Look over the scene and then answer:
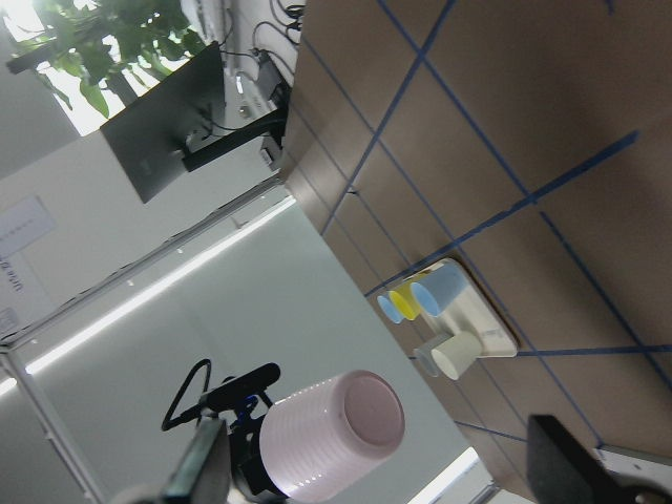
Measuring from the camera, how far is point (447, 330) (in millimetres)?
1121

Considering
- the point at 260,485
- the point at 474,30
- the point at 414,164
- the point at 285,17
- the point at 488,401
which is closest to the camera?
the point at 260,485

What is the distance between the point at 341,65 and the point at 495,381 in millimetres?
738

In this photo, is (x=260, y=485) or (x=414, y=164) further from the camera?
(x=414, y=164)

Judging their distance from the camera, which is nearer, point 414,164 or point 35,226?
point 414,164

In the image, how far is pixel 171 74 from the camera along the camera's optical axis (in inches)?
40.29

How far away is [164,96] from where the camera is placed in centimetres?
107.0

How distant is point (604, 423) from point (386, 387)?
0.647 metres

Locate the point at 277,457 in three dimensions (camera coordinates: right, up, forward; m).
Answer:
(-0.043, -0.146, 0.347)

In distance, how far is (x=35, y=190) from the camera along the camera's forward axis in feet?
8.163

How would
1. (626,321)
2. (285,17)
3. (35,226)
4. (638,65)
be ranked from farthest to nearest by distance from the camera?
(35,226) > (285,17) > (626,321) > (638,65)

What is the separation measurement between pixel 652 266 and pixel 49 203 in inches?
105.72

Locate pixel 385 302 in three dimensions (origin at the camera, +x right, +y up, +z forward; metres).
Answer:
(0.108, -0.116, 1.113)

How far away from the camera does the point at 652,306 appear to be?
56.5 centimetres

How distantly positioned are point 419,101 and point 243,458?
0.537m

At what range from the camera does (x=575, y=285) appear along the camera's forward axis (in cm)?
65.8

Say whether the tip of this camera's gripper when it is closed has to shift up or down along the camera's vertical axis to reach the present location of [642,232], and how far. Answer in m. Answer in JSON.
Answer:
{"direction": "up", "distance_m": 0.078}

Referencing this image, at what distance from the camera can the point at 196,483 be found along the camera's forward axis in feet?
0.375

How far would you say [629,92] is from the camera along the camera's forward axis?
0.439m

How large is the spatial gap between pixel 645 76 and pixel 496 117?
193 mm

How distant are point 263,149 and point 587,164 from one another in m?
1.180

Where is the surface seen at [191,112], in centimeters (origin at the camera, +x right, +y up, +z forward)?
(-36.2, 34.4, 120.5)

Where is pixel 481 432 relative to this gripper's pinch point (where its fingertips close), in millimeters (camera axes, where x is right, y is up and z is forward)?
(388, -445, 1202)

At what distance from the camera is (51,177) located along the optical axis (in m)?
2.517

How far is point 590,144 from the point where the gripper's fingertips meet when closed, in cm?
46.0

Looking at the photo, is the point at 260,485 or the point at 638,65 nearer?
the point at 260,485

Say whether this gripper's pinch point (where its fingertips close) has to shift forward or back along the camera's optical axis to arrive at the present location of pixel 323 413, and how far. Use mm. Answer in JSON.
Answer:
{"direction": "forward", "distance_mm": 165}
